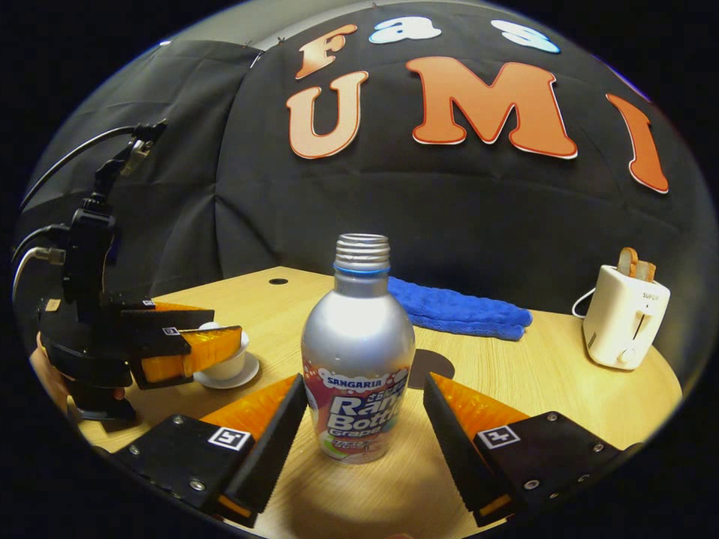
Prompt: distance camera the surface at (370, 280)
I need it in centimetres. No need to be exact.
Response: 11

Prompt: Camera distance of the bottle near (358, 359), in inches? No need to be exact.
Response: 4

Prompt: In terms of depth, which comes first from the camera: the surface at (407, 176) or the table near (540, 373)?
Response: table near (540, 373)

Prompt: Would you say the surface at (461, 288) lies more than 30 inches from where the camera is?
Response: No

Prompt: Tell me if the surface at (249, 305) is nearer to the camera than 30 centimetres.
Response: No

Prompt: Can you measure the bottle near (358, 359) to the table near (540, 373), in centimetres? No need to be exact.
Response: 34

